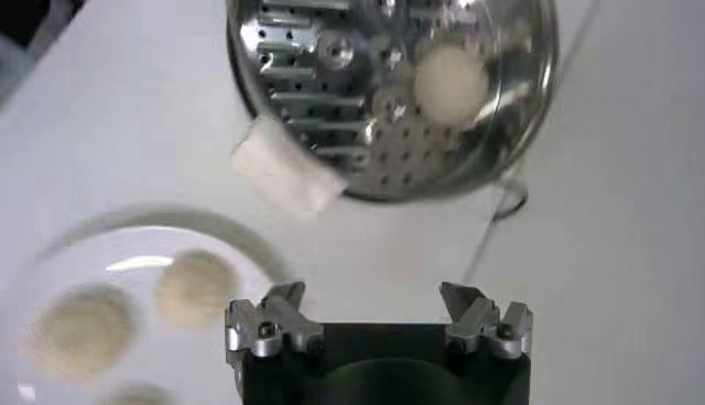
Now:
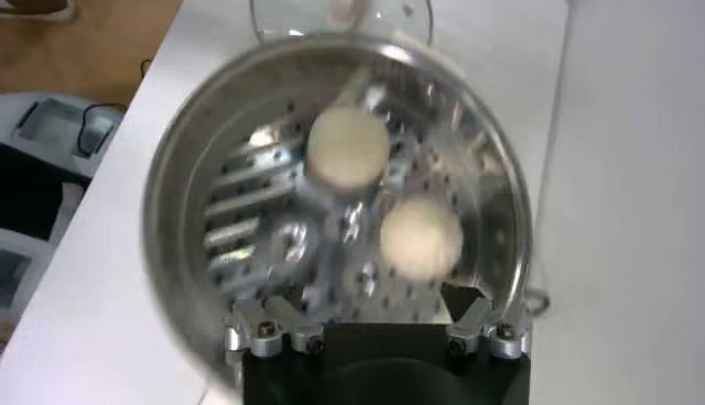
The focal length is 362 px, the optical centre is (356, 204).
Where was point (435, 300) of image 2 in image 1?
[457, 133]
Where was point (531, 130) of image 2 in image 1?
hidden
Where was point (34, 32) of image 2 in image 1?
out of view
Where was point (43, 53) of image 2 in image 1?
out of view
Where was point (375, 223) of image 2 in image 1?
[414, 55]
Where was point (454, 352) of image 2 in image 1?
on the gripper
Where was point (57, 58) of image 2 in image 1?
out of view
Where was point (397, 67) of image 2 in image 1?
out of view
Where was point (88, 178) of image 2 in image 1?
hidden
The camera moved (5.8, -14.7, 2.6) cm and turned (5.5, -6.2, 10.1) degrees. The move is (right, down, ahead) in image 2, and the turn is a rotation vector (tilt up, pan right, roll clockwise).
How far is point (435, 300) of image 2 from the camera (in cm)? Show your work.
Same point in image 1: (457, 133)
Lens distortion: small
Without the rotation = (457, 133) rotated by (-5.5, 6.2, -10.1) degrees = (487, 146)
Shift in y = 146 - 300 = -154 px
Pixels from centre = 146 - 204 = -58 px
Depth = (focal length * move down - pixels from centre * move ahead) / shift = (362 * (-14.7) - (-58) * 2.6) / (-154) = (-5321.4 - (-150.8)) / (-154) = -5170.6 / (-154) = 33.6 cm
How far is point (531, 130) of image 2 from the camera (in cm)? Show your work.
Same point in image 1: hidden, so can't triangulate
Depth by eye ~ 58.0 cm
